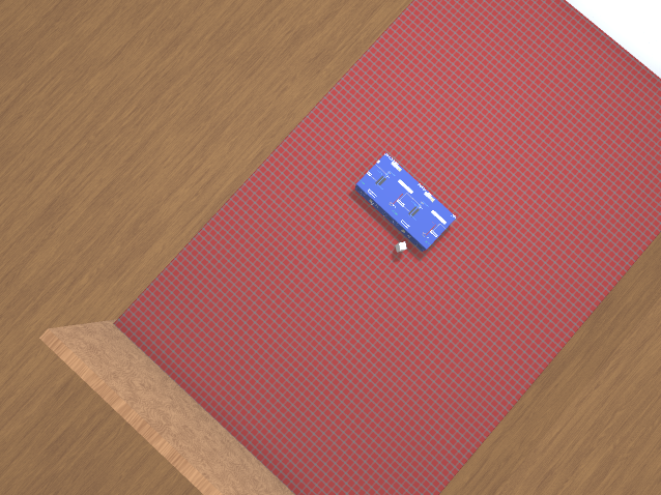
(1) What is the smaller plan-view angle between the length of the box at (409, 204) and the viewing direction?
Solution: About 45°.
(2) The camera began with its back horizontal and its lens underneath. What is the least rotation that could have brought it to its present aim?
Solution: About 5°.
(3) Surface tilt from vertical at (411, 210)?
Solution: About 90°.
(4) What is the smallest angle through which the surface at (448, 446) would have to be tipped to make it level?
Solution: About 0°.
